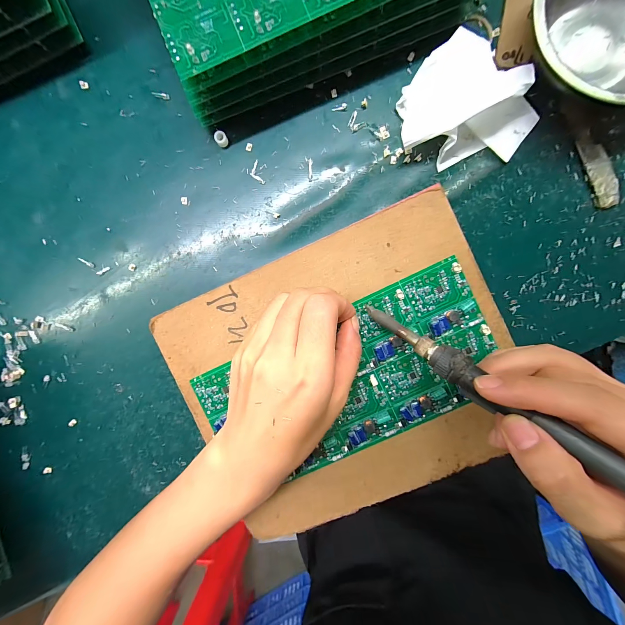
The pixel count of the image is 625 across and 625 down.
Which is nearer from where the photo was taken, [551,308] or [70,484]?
[551,308]

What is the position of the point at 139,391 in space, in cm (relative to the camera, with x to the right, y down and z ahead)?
(-15.9, 7.2, 24.5)

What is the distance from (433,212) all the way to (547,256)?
10.7 cm

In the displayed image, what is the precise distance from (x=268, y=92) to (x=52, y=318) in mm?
272

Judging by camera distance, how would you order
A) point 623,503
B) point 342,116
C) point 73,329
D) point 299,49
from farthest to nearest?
point 73,329 → point 342,116 → point 299,49 → point 623,503

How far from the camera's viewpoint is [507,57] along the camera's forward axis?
21.3 cm

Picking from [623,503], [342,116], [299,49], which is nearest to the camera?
[623,503]

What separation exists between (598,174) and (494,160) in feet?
0.266

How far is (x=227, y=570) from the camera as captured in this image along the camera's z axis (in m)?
0.895

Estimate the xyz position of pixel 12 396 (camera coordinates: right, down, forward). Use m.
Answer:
(-0.278, 0.078, 0.249)

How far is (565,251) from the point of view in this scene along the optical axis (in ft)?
0.723

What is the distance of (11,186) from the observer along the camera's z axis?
0.239 meters

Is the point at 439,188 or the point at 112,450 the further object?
the point at 112,450

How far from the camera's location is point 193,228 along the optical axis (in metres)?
0.233

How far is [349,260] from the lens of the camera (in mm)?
212

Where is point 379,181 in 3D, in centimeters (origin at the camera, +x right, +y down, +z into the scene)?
(5.6, -11.0, 22.4)

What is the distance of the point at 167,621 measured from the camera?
40.48 inches

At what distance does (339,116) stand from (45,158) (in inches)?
10.13

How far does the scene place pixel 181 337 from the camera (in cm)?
22.2

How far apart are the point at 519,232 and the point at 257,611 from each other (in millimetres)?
1473

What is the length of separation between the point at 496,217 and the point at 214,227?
239mm

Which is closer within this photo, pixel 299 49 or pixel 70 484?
pixel 299 49

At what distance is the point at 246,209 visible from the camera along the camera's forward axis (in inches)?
9.06
